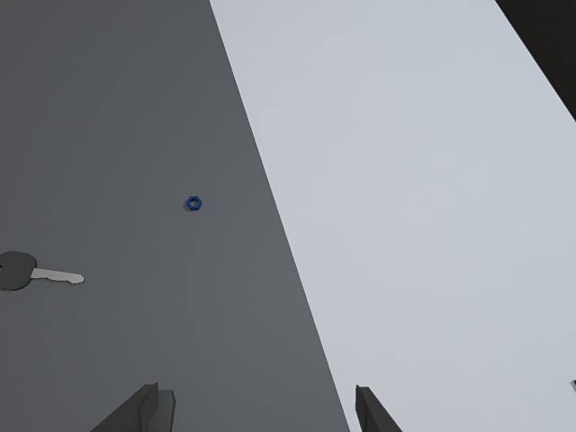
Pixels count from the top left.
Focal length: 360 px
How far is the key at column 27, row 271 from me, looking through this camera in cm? It's roughly 22.9 cm from the lens.
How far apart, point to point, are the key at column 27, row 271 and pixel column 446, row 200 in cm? About 31.7 cm apart.
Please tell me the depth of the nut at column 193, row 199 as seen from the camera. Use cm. Close to 26.8 cm.
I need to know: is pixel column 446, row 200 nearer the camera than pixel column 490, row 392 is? no
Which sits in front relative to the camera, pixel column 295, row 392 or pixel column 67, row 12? Pixel column 295, row 392.
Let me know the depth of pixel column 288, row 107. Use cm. I'd estimate 32.2 cm.
